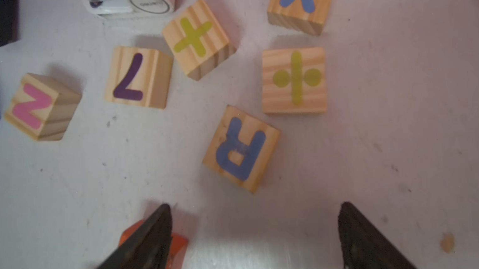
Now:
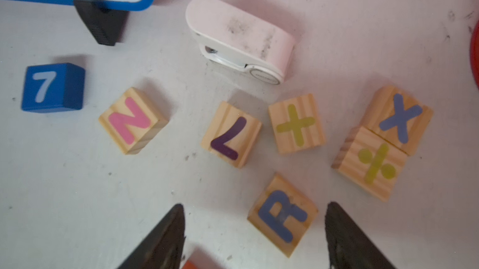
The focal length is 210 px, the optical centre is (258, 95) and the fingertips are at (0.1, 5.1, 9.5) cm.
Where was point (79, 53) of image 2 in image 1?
out of view
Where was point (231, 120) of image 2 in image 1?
[127, 62]
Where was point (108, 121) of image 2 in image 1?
[12, 115]
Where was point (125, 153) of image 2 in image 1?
[38, 139]
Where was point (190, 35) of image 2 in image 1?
[77, 1]
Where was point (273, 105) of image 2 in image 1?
[165, 28]
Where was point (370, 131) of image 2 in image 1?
[273, 12]
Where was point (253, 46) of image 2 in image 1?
out of view
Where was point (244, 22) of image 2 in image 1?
out of view
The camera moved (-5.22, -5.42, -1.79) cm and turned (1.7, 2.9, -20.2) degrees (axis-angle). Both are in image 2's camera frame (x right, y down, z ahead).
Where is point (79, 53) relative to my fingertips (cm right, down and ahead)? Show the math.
Same point in image 1: out of view, so can't triangulate
Depth: about 16.5 cm
Right of the camera: about -14.1 cm
Down from the camera: about -3.1 cm
Offset = (right, down, depth) - fingertips = (-14.1, -3.1, 16.5) - (0.1, 5.1, 9.5) = (-14.2, -8.2, 7.0) cm
Between the fingers? no
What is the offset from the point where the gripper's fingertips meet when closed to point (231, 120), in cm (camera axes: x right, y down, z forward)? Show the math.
Same point in image 1: (127, 62)
Lens distortion: small
With the camera's turn undone = (127, 62) rotated by (-1.7, -2.9, 20.2) degrees = (132, 21)
Shift in x = 132 - 231 = -99 px
Pixels from centre = 132 - 258 = -126 px
Depth = (focal length * move right - pixels from centre * move ahead) / shift = (210 * (-5.22) - (-126) * (-1.79)) / (-99) = (-1096.2 - 225.54) / (-99) = -1321.74 / (-99) = 13.4 cm
Right of the camera = (x - centre x) * depth / focal length = (231 - 258) * 13.4 / 210 = -1.7 cm
Down from the camera = (y - centre y) * depth / focal length = (120 - 95) * 13.4 / 210 = 1.6 cm
Offset = (right, down, depth) - fingertips = (-1.7, 1.6, 13.4) - (0.1, 5.1, 9.5) = (-1.8, -3.5, 3.9) cm
Between the fingers? no
